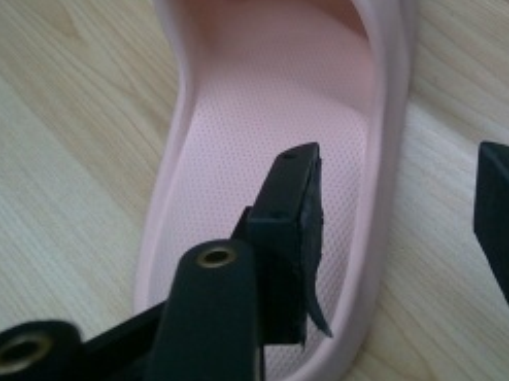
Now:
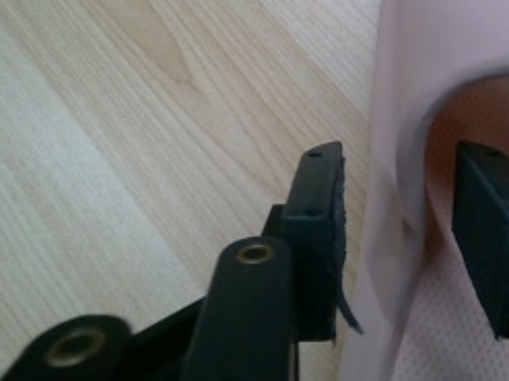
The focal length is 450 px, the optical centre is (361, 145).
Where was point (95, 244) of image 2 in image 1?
[0, 139]
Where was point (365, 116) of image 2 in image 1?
hidden
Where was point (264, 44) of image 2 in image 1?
[129, 6]
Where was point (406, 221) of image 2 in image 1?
[177, 57]
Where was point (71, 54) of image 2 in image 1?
out of view
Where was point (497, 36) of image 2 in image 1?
out of view
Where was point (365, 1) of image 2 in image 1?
out of view
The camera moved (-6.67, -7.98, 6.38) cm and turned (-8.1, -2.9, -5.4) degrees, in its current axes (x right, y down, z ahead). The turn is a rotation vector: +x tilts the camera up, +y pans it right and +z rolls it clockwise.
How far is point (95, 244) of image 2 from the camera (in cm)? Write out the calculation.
Match in image 1: (0, 139)
Lens distortion: small
With the camera's turn undone = (0, 139) rotated by (8.1, 2.9, 5.4) degrees = (35, 44)
Disparity in y = 44 - 244 = -200 px
Pixels from centre = 44 - 145 = -101 px
Depth = (focal length * move down - pixels from centre * move ahead) / disparity = (450 * (-7.98) - (-101) * 6.38) / (-200) = (-3591 - (-644.38)) / (-200) = -2946.62 / (-200) = 14.7 cm
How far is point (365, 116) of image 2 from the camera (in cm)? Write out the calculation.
Match in image 1: hidden, so can't triangulate
Depth by eye ≈ 15.5 cm
